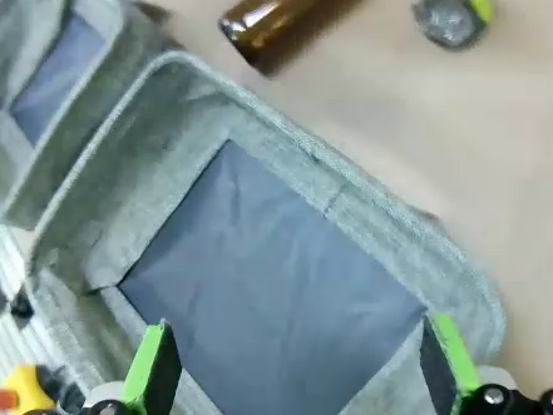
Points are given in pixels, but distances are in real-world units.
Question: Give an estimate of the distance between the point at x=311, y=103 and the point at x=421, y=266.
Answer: About 15.3 cm.

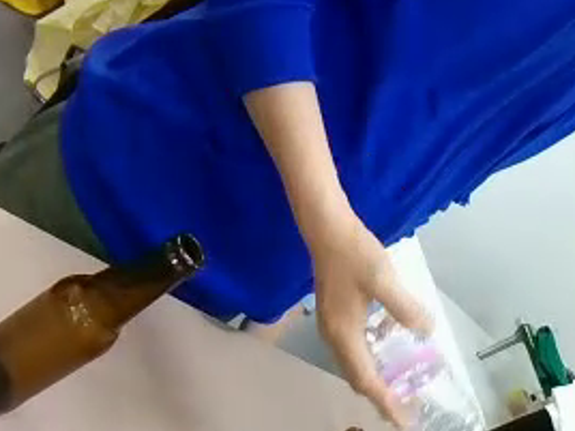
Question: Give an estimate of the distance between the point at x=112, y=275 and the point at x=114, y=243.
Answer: About 32.0 cm.

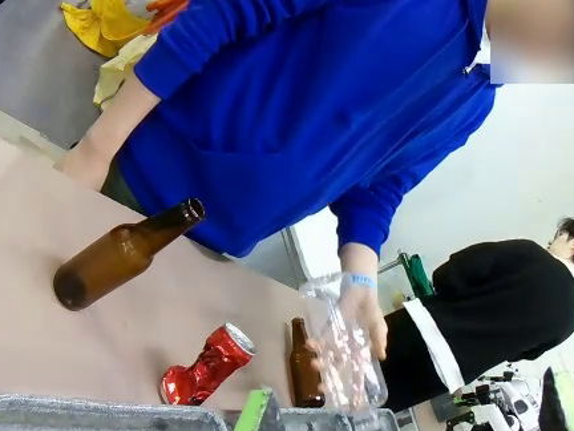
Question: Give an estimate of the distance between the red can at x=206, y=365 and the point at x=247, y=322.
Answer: About 31.4 cm.

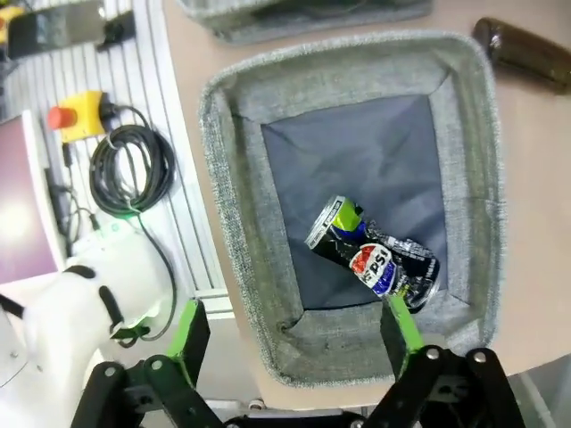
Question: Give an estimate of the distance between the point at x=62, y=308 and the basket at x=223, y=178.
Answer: About 26.4 cm.

